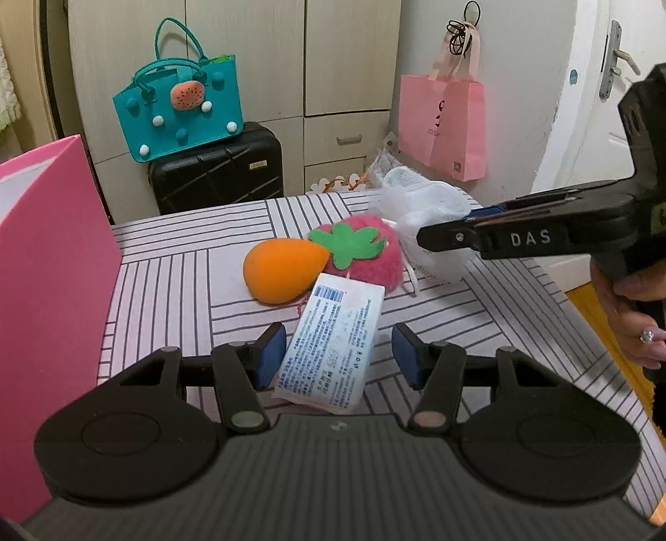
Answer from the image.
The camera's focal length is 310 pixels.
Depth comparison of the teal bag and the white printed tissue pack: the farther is the teal bag.
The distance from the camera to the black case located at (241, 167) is 73.6 cm.
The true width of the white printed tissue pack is 4.0 cm.
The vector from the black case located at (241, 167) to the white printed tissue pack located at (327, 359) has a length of 69.2 cm.
